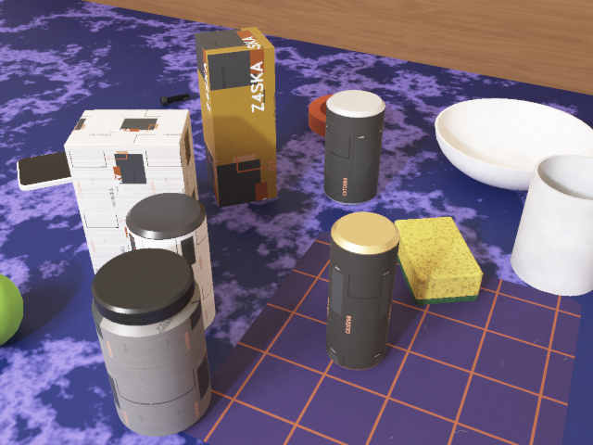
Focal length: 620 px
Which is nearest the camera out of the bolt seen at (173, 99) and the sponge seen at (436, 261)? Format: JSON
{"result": "sponge"}
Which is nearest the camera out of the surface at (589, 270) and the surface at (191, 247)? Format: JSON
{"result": "surface at (191, 247)"}
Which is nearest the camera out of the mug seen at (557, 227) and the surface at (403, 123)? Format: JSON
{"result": "mug seen at (557, 227)"}
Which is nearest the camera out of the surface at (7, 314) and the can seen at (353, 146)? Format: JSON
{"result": "surface at (7, 314)"}
